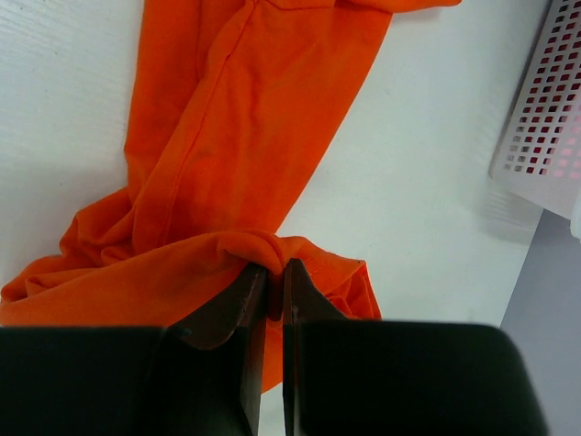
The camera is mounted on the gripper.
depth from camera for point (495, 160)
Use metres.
0.408 m

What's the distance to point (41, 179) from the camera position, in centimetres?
16.7 cm

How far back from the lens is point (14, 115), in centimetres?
15.6 cm

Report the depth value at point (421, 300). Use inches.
15.9 in

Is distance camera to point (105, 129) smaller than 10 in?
yes

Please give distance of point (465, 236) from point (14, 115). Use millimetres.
429 mm

